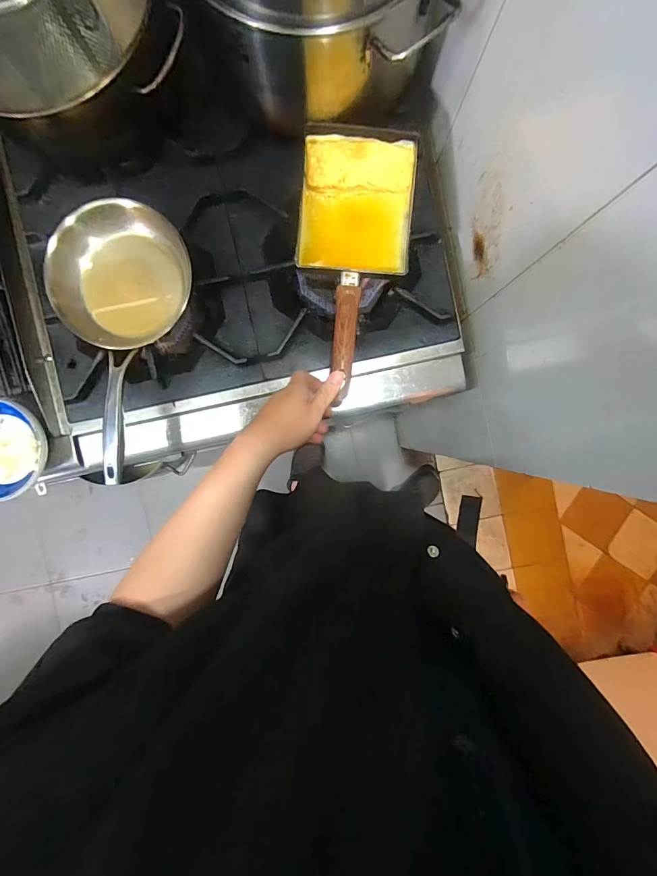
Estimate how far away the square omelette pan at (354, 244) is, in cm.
52.9
